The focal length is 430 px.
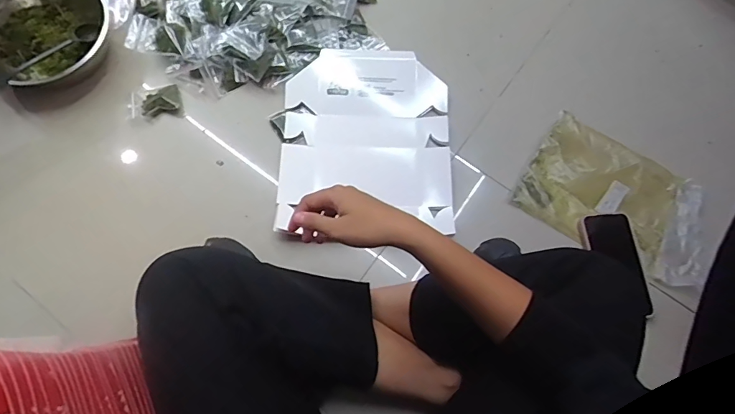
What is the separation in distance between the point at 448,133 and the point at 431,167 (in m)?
0.068

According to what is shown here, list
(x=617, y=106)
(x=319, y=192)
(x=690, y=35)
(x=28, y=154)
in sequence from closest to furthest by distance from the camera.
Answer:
(x=319, y=192) < (x=28, y=154) < (x=690, y=35) < (x=617, y=106)

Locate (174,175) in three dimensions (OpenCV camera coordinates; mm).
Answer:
(-333, -54, 741)

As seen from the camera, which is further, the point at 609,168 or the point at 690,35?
the point at 690,35

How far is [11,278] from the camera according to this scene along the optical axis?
66.7 cm

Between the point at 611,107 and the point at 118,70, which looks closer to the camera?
the point at 118,70

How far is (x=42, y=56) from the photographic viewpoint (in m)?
0.776

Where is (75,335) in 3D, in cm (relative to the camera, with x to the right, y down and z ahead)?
(-43.8, 19.2, 64.4)

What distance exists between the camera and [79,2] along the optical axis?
79.5 centimetres

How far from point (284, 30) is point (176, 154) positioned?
0.993ft

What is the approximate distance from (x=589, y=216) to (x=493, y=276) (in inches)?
15.20

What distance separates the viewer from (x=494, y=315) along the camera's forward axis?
416 millimetres

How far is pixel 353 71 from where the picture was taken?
786 mm

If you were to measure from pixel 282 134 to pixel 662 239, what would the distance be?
2.157ft

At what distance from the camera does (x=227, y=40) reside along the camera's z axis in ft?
2.446

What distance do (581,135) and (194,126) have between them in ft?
2.193

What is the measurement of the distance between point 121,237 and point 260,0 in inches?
19.24

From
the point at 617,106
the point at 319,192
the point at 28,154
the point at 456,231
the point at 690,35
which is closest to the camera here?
the point at 319,192

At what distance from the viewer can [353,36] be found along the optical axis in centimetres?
81.4

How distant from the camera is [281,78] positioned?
2.558 ft

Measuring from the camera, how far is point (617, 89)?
43.36 inches

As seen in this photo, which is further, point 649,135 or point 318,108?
point 649,135

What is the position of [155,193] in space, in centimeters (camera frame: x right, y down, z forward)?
(-36.4, -2.3, 73.5)
